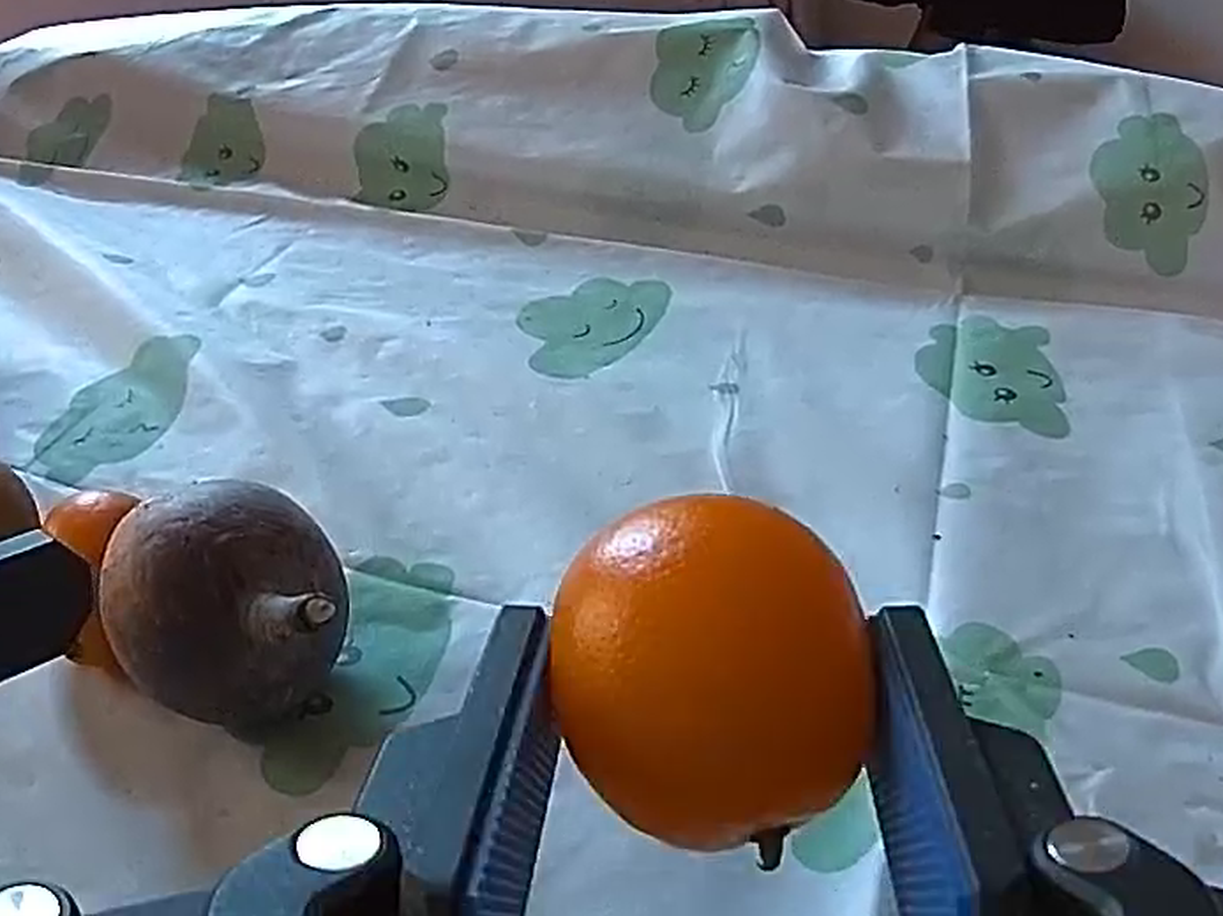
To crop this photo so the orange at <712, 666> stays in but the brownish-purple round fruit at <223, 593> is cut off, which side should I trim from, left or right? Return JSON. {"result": "left"}
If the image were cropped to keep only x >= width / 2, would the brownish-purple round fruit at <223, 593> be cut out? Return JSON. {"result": "yes"}
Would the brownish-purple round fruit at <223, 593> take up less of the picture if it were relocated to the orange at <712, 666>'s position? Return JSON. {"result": "no"}
